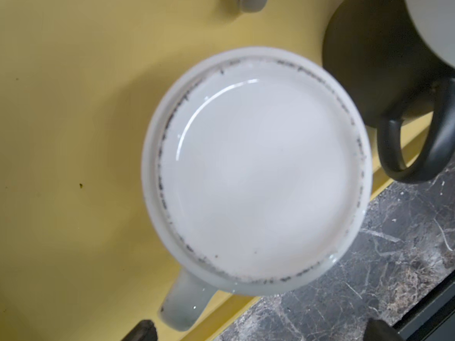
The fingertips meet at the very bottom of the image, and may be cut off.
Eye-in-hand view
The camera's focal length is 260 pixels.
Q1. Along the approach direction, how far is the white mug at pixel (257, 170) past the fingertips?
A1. 0.7in

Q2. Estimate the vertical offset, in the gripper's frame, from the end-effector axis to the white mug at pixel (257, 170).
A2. up 2.1in

